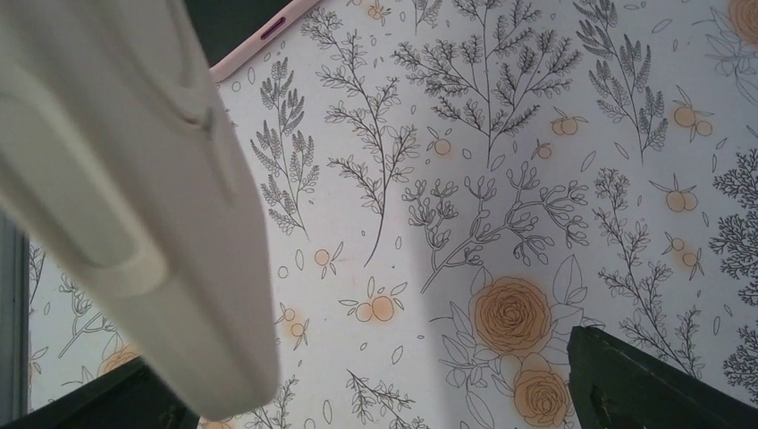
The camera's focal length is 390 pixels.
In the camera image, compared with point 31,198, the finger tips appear lower.
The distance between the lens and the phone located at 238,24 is 22.6 cm.
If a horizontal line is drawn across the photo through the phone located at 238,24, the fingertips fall below it.
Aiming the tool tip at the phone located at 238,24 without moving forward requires 9.2 cm to the left and 7.8 cm up.
